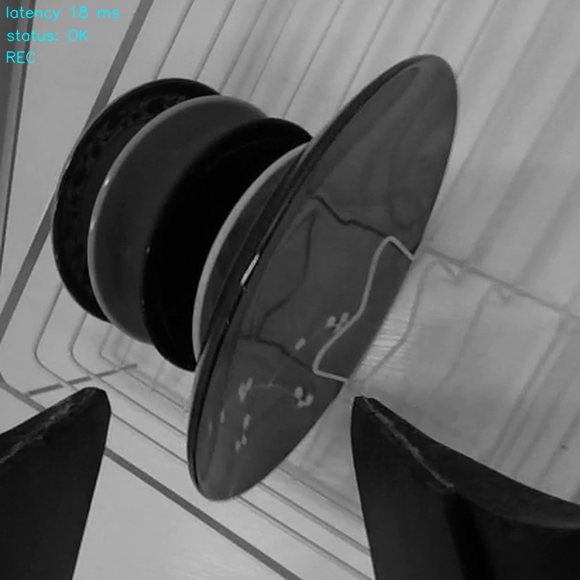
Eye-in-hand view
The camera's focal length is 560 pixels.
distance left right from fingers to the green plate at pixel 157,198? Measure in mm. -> left 41 millimetres
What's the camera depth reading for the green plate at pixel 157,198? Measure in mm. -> 277 millimetres
